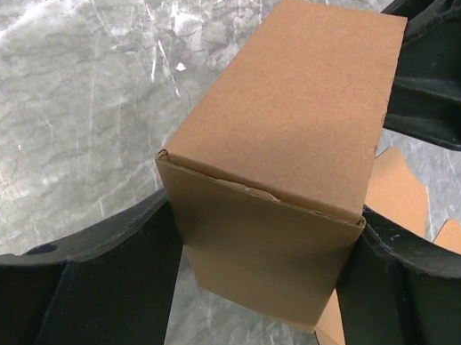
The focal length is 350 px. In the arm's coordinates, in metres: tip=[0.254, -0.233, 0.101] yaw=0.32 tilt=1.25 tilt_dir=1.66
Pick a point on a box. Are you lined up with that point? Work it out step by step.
Box: pixel (291, 136)
Spot straight below the gripper: (258, 188)
Gap right in the picture ≈ -0.019 m (measured in the arm's xy plane; from this camera angle, the point appears right of the landing spot)
Gap up in the picture ≈ 0.006 m
Picture right, in the arm's axes = (cos(yaw), sin(yaw)) = (cos(0.32), sin(0.32)) = (0.949, 0.315)
Picture up, in the arm's axes = (-sin(yaw), cos(yaw)) = (-0.315, 0.949)
Move = gap right × picture right + gap up × picture up = -0.019 × (0.949, 0.315) + 0.006 × (-0.315, 0.949) = (-0.020, 0.000) m
Goal = tip + move = (0.254, -0.233) + (-0.020, 0.000) = (0.234, -0.233) m
Distance to move = √((-0.020)² + 0.000²) = 0.02000 m
Lined up (within 0.02 m)? 0.02000 ≥ 0.02, so no
